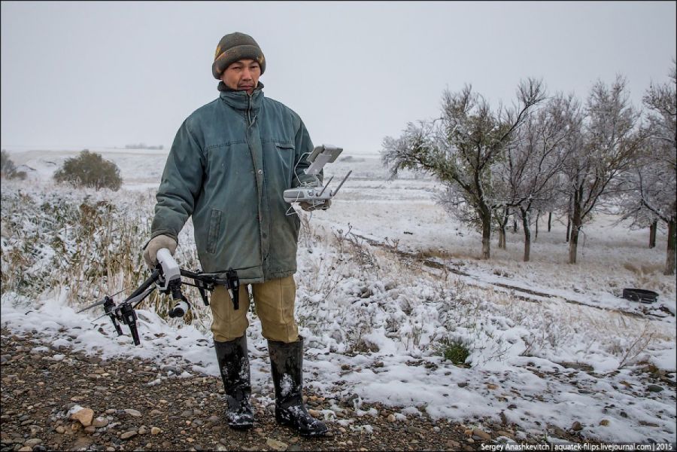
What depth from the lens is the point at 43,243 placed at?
6.77 m

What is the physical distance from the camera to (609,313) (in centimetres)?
988

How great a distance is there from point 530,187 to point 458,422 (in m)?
19.3

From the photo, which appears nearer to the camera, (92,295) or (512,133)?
(92,295)

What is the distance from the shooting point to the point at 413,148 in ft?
67.3

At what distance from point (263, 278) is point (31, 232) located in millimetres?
6911

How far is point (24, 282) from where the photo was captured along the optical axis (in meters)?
5.34

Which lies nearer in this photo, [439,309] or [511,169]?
[439,309]

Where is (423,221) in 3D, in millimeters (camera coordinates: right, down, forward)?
(4083, -200, 21516)

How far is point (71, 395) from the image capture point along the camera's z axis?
295 centimetres

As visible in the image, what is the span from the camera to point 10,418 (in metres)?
2.62

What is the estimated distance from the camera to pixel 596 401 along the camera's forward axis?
10.6 ft

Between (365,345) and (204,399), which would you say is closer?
(204,399)

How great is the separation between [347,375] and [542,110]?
69.7 ft

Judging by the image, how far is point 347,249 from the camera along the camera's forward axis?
7.74 m

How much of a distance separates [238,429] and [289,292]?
845 mm

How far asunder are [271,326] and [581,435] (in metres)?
2.03

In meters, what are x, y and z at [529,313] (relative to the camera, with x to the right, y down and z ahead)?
(2.72, 1.23, 6.33)

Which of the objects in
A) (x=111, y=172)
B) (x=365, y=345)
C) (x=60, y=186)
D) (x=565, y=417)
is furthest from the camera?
(x=111, y=172)

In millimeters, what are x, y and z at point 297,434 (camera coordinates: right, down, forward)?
(-237, 1201, 2576)

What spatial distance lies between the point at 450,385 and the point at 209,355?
6.49 feet

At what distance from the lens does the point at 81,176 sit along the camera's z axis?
1794 centimetres

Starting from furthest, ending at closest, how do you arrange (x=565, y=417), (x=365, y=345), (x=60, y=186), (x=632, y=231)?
(x=632, y=231), (x=60, y=186), (x=365, y=345), (x=565, y=417)
